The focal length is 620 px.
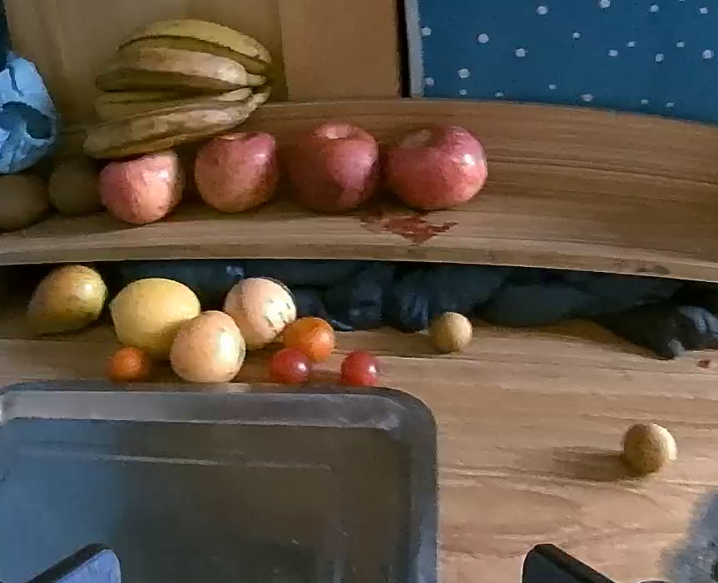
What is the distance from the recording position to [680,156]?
1.395ft

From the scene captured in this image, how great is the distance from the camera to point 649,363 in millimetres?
379

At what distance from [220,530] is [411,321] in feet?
0.636

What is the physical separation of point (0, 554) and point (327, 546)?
0.576 ft

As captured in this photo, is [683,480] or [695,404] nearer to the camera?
[683,480]

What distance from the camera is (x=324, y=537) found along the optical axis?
0.277 m

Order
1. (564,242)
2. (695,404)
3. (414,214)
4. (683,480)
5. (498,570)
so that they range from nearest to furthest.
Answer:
(498,570) → (683,480) → (695,404) → (564,242) → (414,214)

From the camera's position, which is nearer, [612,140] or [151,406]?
[151,406]

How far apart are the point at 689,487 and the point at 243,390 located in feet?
0.848

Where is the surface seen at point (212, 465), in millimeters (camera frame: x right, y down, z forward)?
(-80, 94, 323)

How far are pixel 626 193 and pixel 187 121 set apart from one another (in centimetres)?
32.4

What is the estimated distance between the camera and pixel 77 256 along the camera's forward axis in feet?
1.434

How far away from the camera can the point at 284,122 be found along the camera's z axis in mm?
465

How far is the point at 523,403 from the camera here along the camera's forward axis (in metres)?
0.353

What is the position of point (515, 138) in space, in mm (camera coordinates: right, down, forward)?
(116, -116, 445)

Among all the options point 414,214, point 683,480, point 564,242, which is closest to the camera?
point 683,480

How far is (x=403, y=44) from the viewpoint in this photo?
0.450m

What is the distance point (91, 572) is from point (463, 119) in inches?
16.22

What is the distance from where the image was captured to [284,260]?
41.7 centimetres

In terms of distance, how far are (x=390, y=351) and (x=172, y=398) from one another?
0.143 m

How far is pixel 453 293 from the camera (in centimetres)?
41.1

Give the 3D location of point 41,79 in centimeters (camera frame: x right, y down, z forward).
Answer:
(-28.0, -20.4, 49.1)
